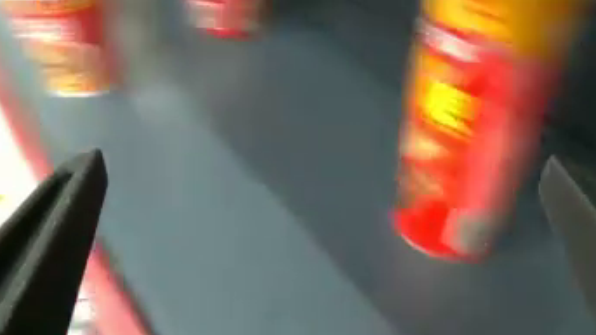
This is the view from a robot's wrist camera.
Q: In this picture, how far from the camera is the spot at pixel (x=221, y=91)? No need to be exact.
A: 52 cm.
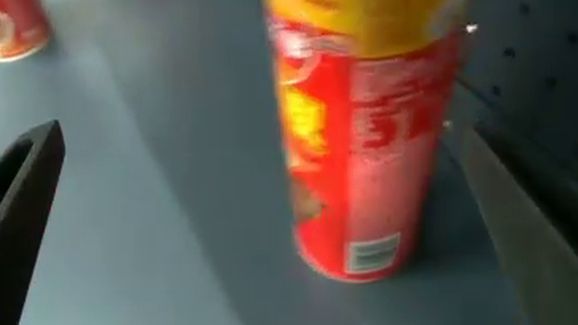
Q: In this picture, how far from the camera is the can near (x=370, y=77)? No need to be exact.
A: 18 cm.
